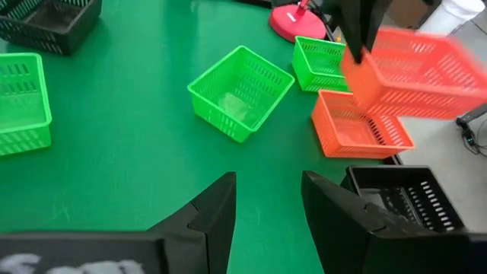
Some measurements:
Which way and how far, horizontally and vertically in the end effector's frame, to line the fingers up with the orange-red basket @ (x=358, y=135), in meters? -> Right by 0.197 meters, down by 0.098 meters.
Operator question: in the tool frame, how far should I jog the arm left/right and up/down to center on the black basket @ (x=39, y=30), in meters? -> Left by 0.280 meters, up by 0.077 meters.
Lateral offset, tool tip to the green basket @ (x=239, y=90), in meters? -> Left by 0.020 meters.
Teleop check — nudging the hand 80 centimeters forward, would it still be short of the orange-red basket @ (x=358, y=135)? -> No.
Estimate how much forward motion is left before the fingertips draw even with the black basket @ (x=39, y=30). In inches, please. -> Around 10.0 inches.
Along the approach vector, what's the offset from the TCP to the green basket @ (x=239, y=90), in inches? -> Around 13.4 inches.
